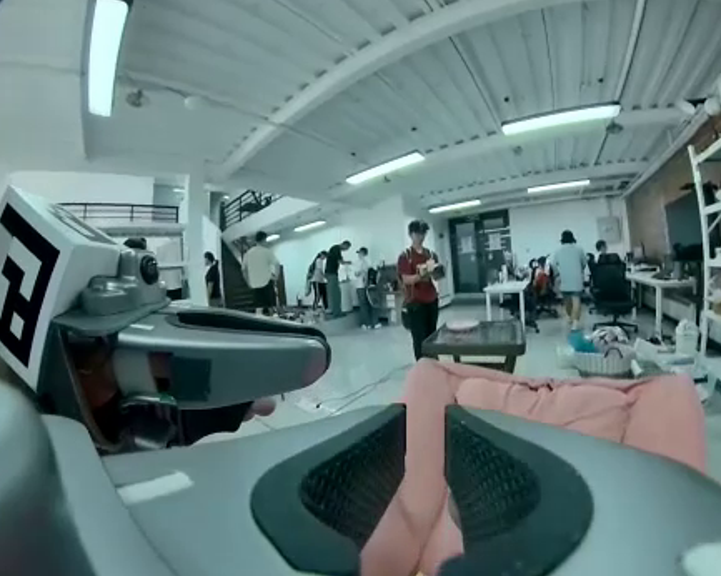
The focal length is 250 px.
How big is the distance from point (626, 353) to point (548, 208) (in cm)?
416.0

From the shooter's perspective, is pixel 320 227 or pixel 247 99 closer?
pixel 247 99

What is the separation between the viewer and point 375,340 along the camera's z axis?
4177 mm

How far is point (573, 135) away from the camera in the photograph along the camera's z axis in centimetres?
239.4

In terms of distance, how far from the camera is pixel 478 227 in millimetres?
4790

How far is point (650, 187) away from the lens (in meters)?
2.268

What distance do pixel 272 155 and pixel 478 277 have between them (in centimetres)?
436.4

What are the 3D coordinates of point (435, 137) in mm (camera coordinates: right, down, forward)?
(930, -2060, 2989)

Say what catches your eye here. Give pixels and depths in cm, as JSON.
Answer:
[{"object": "seat", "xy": [590, 407], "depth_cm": 31.1}]

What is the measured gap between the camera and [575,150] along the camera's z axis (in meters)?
2.781

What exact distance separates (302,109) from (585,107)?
2.675 metres

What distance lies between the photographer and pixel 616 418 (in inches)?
10.77

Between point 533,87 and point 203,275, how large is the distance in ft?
14.788

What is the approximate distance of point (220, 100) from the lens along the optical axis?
2.105 m

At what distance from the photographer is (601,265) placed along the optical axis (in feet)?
8.537

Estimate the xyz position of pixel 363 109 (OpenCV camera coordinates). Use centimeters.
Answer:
(-4.9, -194.3, 243.5)

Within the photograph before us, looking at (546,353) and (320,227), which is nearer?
(546,353)

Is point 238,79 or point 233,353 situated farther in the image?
point 238,79
